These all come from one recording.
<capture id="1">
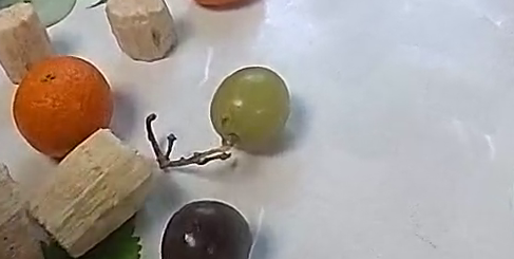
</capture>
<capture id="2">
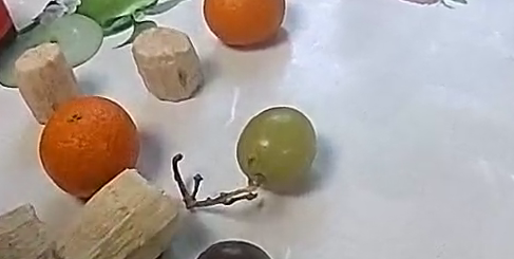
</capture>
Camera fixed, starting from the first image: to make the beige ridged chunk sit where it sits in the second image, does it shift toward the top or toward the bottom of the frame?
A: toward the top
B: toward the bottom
B
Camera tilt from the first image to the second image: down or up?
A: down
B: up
B
